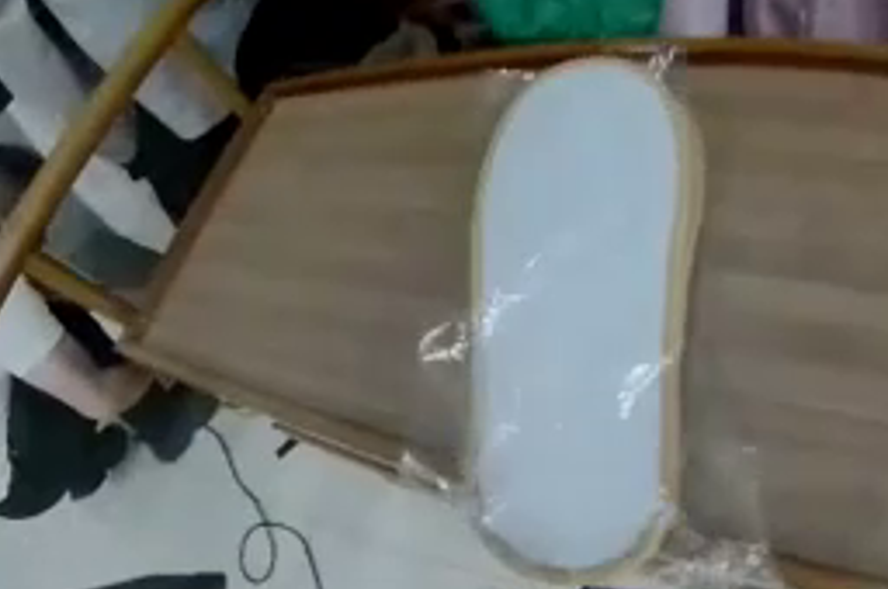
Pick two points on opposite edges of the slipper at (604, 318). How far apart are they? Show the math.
Real size: about 10.7 cm
Opposite edges: (472, 308), (683, 325)
Apparent size = sqrt((683 - 472)^2 + (325 - 308)^2) = 212 px
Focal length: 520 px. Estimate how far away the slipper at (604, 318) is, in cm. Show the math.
Distance from the camera = focal length * real size / apparent size = 520 * 10.7 / 212 = 26.2 cm
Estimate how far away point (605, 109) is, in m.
0.268
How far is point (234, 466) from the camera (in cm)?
119.0
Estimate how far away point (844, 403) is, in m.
0.195
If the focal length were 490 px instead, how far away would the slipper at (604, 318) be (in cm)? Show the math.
Distance from the camera = focal length * real size / apparent size = 490 * 10.7 / 212 = 24.7 cm
